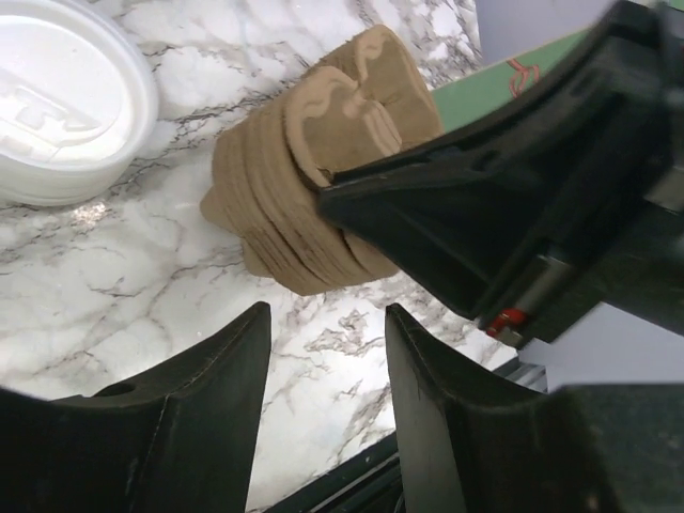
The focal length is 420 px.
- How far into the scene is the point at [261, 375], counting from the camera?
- 13.1 centimeters.
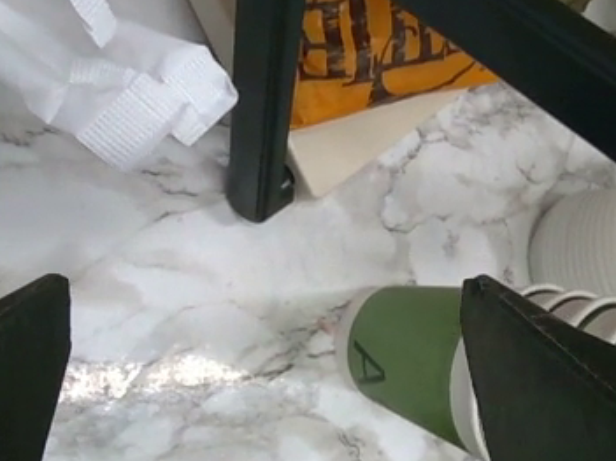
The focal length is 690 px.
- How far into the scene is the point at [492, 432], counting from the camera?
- 12.9 centimeters.
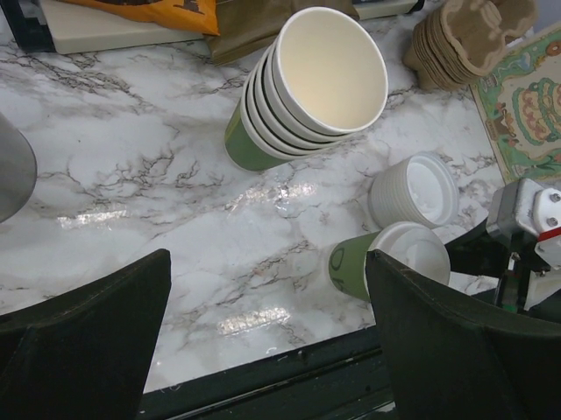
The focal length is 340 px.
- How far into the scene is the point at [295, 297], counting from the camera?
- 39.0 centimeters.
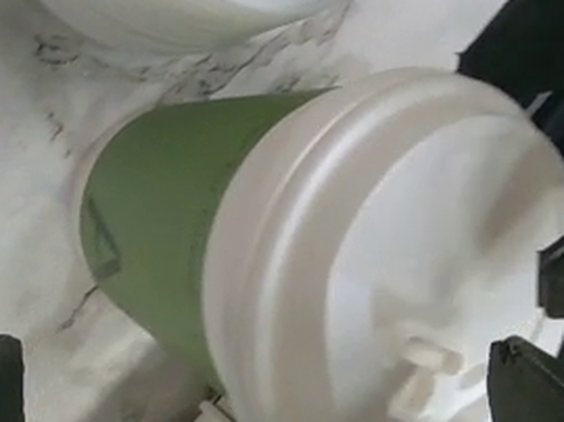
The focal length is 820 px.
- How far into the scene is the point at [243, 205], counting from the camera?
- 14.9 centimeters.
